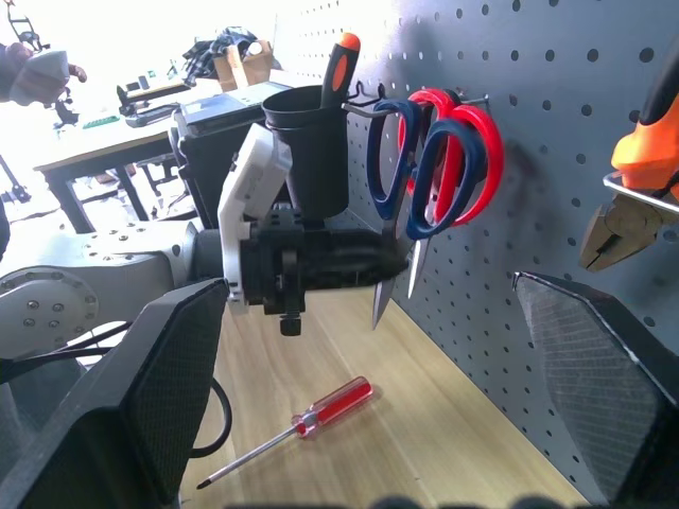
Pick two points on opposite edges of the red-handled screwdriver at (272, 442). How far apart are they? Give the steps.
Real size: about 17.7 cm
Opposite edges: (203, 487), (368, 383)
Size in the image = sqrt((368 - 203)^2 + (487 - 383)^2) = 195 px
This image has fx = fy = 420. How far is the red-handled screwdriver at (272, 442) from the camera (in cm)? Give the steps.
Depth = focal length * real size / size in the image = 420 * 17.7 / 195 = 38.1 cm
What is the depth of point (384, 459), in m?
0.361
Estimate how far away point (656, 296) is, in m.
0.197
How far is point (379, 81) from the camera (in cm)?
39.3
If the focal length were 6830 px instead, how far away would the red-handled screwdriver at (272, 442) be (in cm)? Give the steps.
Depth = focal length * real size / size in the image = 6830 * 17.7 / 195 = 620.0 cm
